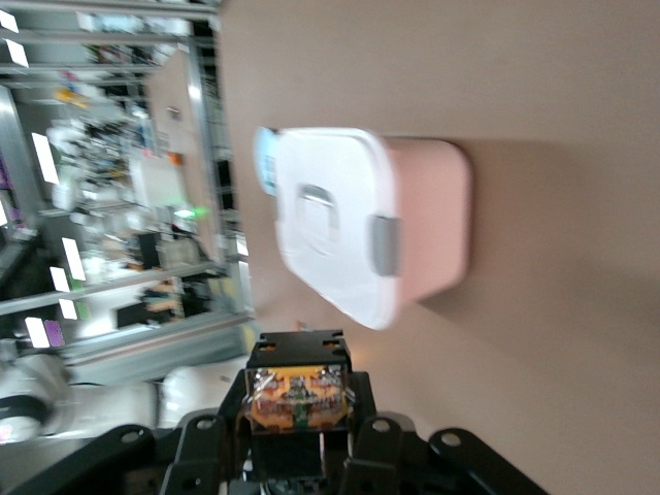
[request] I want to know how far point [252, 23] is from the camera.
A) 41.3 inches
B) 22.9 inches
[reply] A)
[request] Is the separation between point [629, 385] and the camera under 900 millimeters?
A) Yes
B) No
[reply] A)
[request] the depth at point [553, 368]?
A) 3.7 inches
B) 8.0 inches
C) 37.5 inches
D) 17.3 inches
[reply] D)
